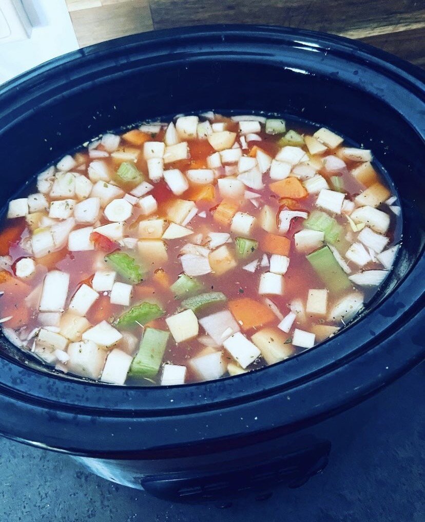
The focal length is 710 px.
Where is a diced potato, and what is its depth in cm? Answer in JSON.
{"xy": [272, 345], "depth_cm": 40.4}
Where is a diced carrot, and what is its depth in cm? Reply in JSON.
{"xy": [250, 312], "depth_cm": 42.0}
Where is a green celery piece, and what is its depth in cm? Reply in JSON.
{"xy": [150, 353], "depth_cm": 40.4}
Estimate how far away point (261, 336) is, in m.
0.409
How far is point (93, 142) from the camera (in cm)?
51.7
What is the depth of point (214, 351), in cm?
40.7
